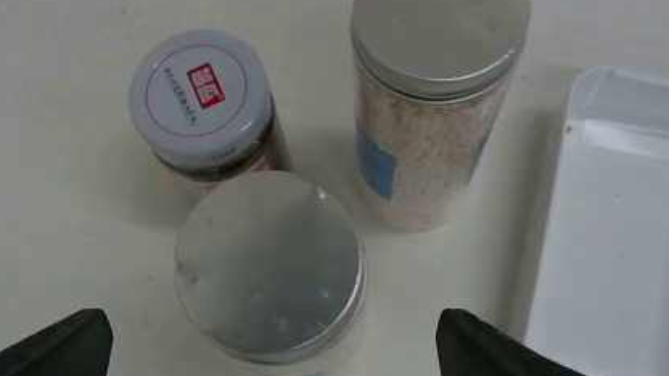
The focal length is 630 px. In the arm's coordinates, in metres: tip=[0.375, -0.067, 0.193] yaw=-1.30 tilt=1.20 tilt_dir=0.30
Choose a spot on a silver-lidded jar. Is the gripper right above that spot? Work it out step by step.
Silver-lidded jar: at (269, 270)
Going straight down, the gripper lands at: (281, 347)
Error right in the picture ≈ -0.003 m
Error up in the picture ≈ 0.023 m
Picture right, in the arm's axes = (cos(yaw), sin(yaw)) = (cos(-1.30), sin(-1.30)) = (0.267, -0.964)
Picture up, in the arm's axes = (-sin(yaw), cos(yaw)) = (0.964, 0.267)
Move = error right * picture right + error up * picture up = -0.003 * (0.267, -0.964) + 0.023 * (0.964, 0.267) = (0.021, 0.009) m
Target = tip + move = (0.375, -0.067) + (0.021, 0.009) = (0.396, -0.058) m
Length of the move = sqrt(0.021^2 + 0.009^2) = 0.023 m
Lined up (within 0.02 m)? 0.023 >= 0.02, so no
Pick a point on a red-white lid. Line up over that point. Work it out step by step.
Red-white lid: at (201, 105)
Going straight down, the gripper lands at: (281, 347)
Error right in the picture ≈ -0.038 m
Error up in the picture ≈ 0.112 m
Picture right, in the arm's axes = (cos(yaw), sin(yaw)) = (cos(-1.30), sin(-1.30)) = (0.267, -0.964)
Picture up, in the arm's axes = (-sin(yaw), cos(yaw)) = (0.964, 0.267)
Move = error right * picture right + error up * picture up = -0.038 * (0.267, -0.964) + 0.112 * (0.964, 0.267) = (0.098, 0.067) m
Target = tip + move = (0.375, -0.067) + (0.098, 0.067) = (0.473, 0.000) m
Length of the move = sqrt(0.098^2 + 0.067^2) = 0.119 m
Already lined up (within 0.02 m)? 0.119 >= 0.02, so no
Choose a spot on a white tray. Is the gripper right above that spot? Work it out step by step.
White tray: at (640, 228)
Going straight down, the gripper lands at: (281, 347)
Error right in the picture ≈ 0.175 m
Error up in the picture ≈ 0.083 m
Picture right, in the arm's axes = (cos(yaw), sin(yaw)) = (cos(-1.30), sin(-1.30)) = (0.267, -0.964)
Picture up, in the arm's axes = (-sin(yaw), cos(yaw)) = (0.964, 0.267)
Move = error right * picture right + error up * picture up = 0.175 * (0.267, -0.964) + 0.083 * (0.964, 0.267) = (0.127, -0.147) m
Target = tip + move = (0.375, -0.067) + (0.127, -0.147) = (0.502, -0.214) m
Length of the move = sqrt(0.127^2 + (-0.147)^2) = 0.194 m
Lined up (within 0.02 m)? 0.194 >= 0.02, so no
